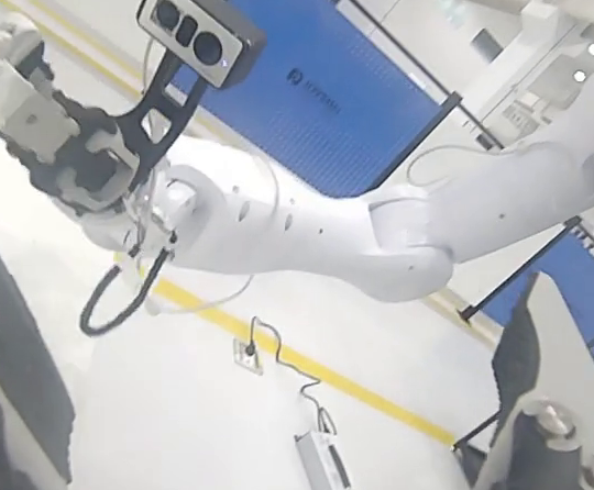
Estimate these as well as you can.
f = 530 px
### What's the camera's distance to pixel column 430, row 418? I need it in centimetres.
About 260.4 centimetres.

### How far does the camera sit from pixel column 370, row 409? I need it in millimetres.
About 2225 millimetres.

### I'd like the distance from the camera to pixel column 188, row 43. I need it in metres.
About 0.294 metres from the camera.

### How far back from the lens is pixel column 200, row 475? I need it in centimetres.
It's about 133.0 centimetres away.

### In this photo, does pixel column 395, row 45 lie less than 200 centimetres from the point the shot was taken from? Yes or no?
no

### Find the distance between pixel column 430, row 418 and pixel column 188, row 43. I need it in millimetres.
Around 2609 millimetres.

